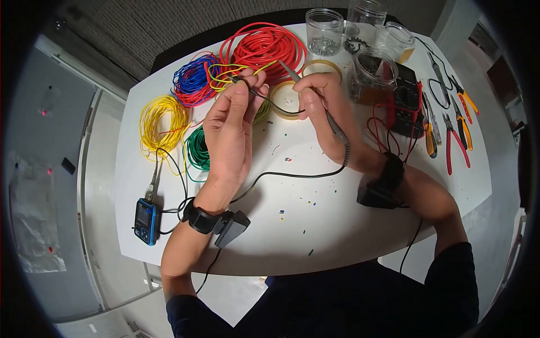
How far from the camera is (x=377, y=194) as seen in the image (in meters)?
0.227

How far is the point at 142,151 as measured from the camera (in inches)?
14.22

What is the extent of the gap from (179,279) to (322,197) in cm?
29.4

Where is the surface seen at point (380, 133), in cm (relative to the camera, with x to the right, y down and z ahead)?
(21.9, -6.9, 28.0)

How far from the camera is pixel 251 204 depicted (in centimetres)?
30.5

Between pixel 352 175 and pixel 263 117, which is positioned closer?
pixel 352 175

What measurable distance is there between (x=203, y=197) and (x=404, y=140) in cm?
37.6

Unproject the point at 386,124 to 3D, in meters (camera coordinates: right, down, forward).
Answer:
(0.233, -0.086, 0.273)

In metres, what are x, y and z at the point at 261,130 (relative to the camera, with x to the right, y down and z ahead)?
(-0.012, -0.073, 0.325)

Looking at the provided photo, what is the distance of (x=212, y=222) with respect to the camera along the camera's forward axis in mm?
240

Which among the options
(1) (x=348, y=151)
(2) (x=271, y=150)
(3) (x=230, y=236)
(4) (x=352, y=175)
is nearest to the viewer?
(1) (x=348, y=151)

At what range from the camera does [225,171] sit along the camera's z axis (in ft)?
0.697

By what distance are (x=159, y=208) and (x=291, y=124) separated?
0.343 metres

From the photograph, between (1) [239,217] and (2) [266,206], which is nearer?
(1) [239,217]

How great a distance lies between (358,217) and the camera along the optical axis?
26.3 centimetres

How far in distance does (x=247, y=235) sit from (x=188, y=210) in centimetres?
11.9

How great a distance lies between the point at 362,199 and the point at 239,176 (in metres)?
0.189

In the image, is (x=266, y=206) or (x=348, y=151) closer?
(x=348, y=151)

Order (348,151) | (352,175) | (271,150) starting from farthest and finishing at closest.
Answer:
(271,150) → (352,175) → (348,151)

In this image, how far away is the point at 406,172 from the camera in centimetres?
19.6

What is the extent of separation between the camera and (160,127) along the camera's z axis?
1.242ft

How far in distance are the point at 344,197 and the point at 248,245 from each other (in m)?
0.191

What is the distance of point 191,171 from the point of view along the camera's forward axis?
1.101 feet
